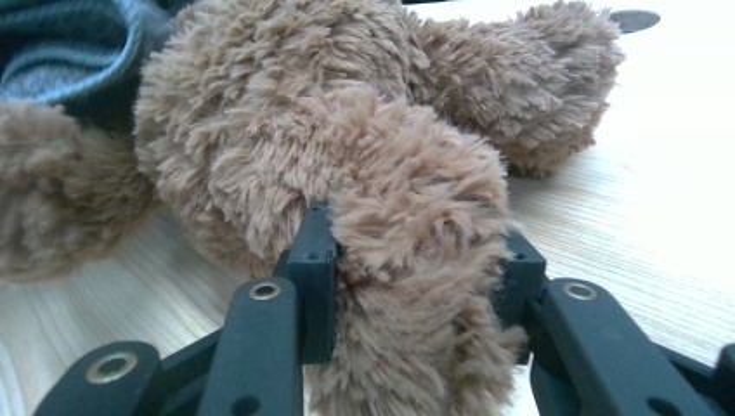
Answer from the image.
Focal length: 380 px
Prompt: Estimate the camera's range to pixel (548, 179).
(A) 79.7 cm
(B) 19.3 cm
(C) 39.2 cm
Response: (B)

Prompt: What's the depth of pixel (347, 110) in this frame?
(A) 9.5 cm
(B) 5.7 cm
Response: (A)

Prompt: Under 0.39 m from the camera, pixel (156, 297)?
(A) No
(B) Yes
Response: (B)

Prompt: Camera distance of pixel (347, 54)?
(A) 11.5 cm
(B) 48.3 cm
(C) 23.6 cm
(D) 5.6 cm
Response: (A)

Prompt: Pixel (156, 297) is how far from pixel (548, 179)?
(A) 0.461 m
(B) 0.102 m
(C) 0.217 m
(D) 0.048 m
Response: (C)

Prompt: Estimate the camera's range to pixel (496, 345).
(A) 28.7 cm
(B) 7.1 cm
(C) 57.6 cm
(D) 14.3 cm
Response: (B)

